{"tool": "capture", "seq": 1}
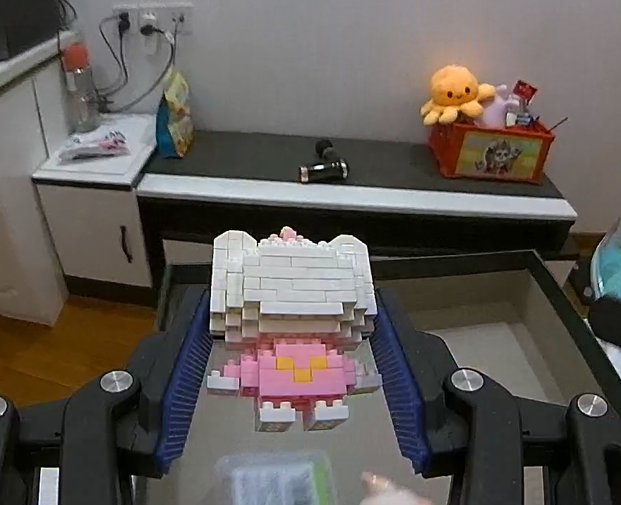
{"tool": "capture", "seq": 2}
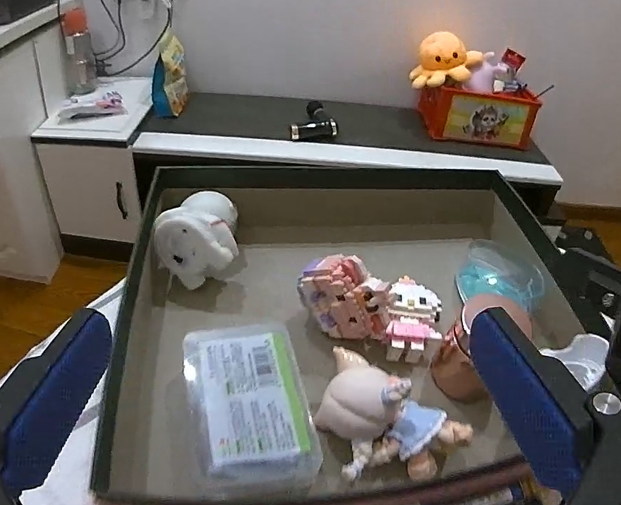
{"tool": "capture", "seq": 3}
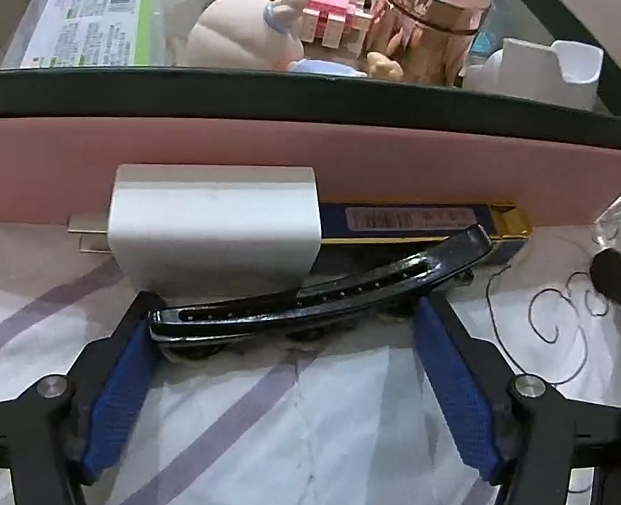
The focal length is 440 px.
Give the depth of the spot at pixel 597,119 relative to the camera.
Looks like 11.1cm.
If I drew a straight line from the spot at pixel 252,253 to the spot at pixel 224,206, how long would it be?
My estimate is 1.3cm.
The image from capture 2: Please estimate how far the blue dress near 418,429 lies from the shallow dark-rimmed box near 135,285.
The distance is about 16.9cm.
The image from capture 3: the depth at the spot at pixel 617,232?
16.6cm, roughly.
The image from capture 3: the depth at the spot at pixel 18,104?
8.0cm or so.
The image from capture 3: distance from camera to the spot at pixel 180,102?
Estimated at 8.8cm.
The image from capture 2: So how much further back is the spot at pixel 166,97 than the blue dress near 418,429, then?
Around 87.9cm, I think.
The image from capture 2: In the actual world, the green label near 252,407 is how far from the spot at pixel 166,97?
107.1cm or so.
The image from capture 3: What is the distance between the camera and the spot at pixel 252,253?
It's about 10.1cm away.
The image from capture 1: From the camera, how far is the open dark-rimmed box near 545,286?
The camera is 30.0cm from the open dark-rimmed box near 545,286.
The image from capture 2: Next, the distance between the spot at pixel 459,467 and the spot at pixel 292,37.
~121.6cm
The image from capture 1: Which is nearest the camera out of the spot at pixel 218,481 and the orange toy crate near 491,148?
The spot at pixel 218,481 is nearer.
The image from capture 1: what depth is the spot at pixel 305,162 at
That's 114.8cm.
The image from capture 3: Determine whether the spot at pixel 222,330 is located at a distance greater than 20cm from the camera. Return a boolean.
false
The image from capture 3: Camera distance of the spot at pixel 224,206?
About 9.7cm.
